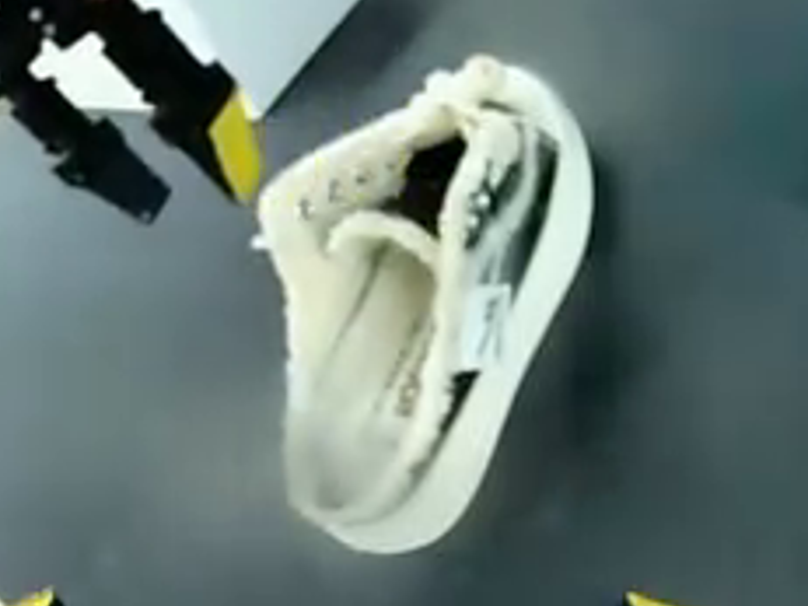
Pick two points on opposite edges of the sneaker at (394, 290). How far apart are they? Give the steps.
Actual size ≈ 12.6 cm
Edge pixels: (259, 229), (533, 353)
Size in pixels = √((533 - 259)² + (353 - 229)²) = 301 px
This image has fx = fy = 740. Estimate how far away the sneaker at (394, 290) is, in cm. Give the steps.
Distance = focal length · actual size / size in pixels = 740 · 12.6 / 301 = 31.0 cm
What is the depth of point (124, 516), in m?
0.375
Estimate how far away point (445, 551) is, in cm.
30.2
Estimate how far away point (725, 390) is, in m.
0.290
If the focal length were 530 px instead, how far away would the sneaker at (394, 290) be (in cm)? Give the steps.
Distance = focal length · actual size / size in pixels = 530 · 12.6 / 301 = 22.2 cm
